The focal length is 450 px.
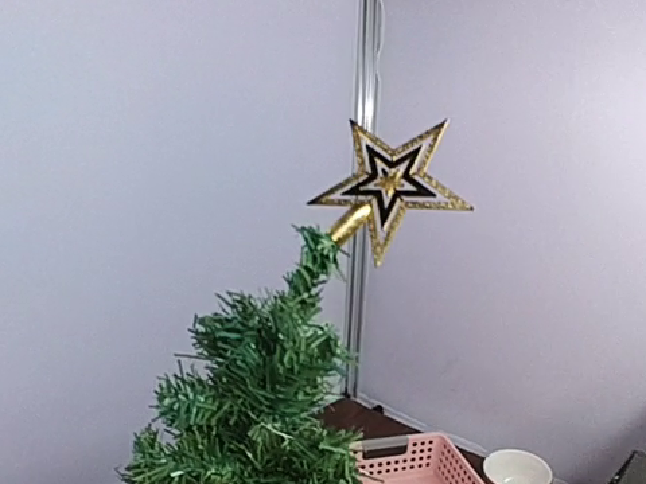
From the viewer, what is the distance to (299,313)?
0.722 ft

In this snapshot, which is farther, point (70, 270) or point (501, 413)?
point (501, 413)

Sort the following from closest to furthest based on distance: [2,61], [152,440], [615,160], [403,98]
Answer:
[152,440]
[2,61]
[615,160]
[403,98]

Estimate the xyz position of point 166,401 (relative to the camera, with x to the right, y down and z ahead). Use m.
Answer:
(-0.083, 0.083, 0.219)

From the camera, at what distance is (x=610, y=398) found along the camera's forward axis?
0.64 meters

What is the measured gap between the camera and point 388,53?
893 mm

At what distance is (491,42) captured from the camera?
73.8cm

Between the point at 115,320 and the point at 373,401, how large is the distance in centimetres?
63.8

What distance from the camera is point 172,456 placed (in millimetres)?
231

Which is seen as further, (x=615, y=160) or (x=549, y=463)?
(x=549, y=463)

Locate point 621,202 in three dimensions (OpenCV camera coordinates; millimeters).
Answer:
(472, -74, 614)

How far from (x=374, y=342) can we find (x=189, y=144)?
0.59 meters

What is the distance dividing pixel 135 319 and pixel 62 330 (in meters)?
0.12

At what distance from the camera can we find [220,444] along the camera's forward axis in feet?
0.79

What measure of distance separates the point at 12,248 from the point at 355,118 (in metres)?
0.70

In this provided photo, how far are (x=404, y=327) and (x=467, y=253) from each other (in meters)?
0.22

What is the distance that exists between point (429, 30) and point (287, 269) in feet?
1.81

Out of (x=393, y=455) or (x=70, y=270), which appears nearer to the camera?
(x=70, y=270)

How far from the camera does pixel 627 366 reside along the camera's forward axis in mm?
616

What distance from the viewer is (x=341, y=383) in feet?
3.36

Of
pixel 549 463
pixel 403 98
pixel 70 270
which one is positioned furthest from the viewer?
pixel 403 98

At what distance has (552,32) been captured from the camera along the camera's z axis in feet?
2.16

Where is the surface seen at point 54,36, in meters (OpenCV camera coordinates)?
(-0.354, -0.281, 0.492)
